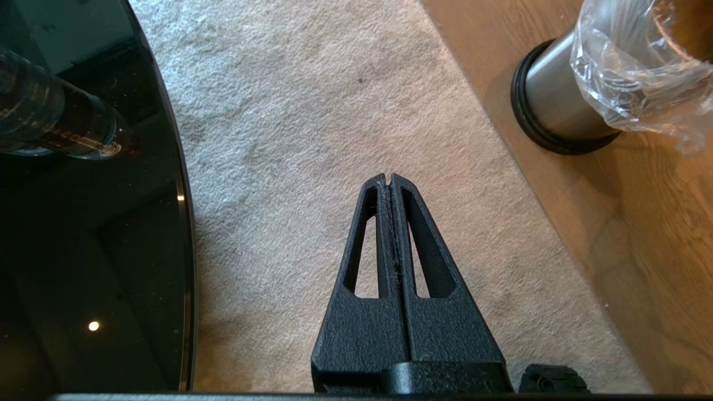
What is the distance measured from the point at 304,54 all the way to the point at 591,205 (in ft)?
2.03

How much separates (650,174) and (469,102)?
1.234 ft

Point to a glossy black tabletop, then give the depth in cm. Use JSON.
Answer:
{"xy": [83, 233], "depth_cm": 21.0}

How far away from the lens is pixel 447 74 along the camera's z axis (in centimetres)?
70.5

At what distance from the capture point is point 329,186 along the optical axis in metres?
0.68

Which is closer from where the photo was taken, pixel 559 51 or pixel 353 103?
pixel 559 51

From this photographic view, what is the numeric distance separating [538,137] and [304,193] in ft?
1.49

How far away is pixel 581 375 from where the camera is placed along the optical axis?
2.151 ft

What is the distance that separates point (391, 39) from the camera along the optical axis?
2.323 feet

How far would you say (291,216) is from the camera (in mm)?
670

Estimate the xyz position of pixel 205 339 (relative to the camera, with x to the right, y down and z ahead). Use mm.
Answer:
(-264, 227, 638)

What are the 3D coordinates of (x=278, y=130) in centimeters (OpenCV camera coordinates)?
(-14.6, -14.9, 68.5)

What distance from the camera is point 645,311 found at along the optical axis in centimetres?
67.5

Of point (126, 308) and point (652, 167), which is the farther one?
point (652, 167)

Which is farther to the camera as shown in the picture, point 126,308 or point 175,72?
point 175,72

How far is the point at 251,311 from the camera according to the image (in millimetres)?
651

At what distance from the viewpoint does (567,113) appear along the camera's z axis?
0.61 m

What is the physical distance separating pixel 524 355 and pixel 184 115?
0.77 m
